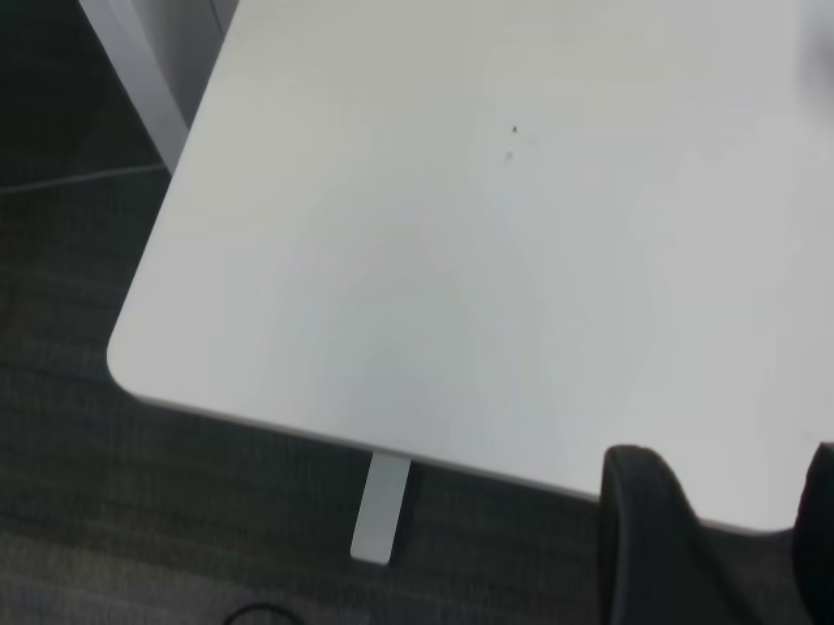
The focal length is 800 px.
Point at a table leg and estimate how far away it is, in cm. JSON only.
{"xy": [372, 546], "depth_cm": 134.5}
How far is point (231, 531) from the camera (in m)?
1.387
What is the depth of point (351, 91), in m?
0.569
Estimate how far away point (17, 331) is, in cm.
153.3
